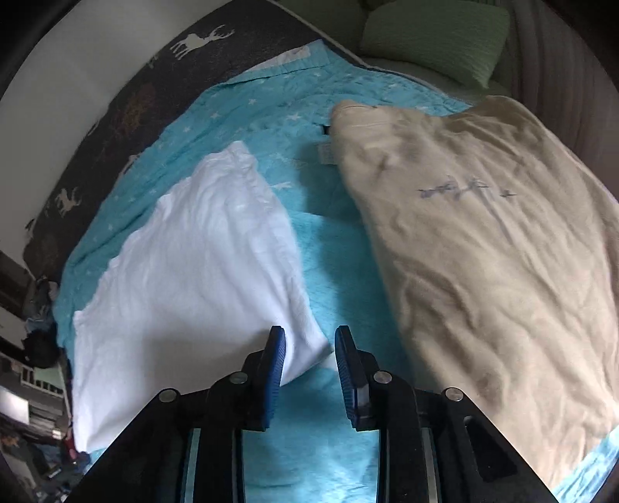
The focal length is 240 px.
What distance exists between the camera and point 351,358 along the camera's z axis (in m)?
0.091

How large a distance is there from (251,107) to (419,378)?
0.694 metres

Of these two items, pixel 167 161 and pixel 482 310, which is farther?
pixel 167 161

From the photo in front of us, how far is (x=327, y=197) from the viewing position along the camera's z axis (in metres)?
0.202

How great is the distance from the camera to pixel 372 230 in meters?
0.121

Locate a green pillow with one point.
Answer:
(437,35)

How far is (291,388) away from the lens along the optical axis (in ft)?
0.421

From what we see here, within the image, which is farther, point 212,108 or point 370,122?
point 212,108

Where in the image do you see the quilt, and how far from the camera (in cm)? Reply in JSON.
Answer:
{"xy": [320, 255], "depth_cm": 16.7}

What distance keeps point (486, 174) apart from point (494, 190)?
0.055 ft

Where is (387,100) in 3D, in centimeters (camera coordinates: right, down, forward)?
(13.5, -31.4, 33.8)

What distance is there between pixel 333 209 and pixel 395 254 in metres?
0.098

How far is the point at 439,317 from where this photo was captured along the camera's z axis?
0.085 meters

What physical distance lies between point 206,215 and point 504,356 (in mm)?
261

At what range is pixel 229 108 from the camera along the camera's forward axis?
1.706 feet

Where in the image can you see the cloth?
(193,263)

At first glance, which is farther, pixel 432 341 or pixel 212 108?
pixel 212 108

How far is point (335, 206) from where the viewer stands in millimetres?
192

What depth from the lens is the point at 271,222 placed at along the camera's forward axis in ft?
0.630

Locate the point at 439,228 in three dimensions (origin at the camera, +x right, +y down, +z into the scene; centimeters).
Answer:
(5.7, -2.0, 9.7)
